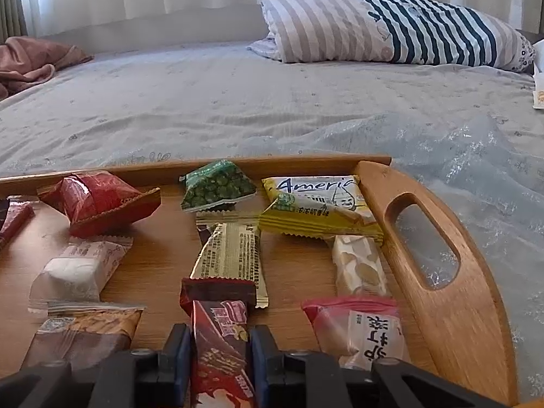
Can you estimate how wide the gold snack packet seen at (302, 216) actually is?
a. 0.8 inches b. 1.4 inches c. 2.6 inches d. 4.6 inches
a
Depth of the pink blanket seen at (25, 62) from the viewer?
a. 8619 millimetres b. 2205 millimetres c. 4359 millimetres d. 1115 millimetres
d
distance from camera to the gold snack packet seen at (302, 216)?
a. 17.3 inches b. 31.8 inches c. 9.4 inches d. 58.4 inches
c
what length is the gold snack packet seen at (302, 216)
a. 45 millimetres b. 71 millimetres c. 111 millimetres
b
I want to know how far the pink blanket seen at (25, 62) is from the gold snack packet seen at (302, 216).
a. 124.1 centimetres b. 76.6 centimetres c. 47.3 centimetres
a
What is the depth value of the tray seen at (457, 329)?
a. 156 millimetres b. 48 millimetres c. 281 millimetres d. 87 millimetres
a
